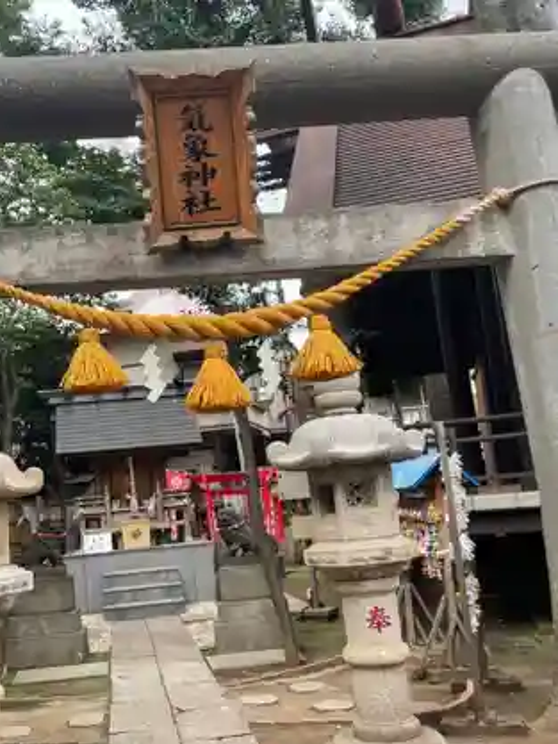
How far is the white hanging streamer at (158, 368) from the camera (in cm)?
459.4
